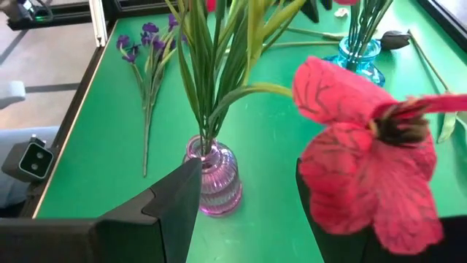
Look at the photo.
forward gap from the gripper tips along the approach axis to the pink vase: 11 centimetres
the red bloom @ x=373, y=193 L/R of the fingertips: right
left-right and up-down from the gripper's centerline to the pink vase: left by 2 centimetres; down by 8 centimetres
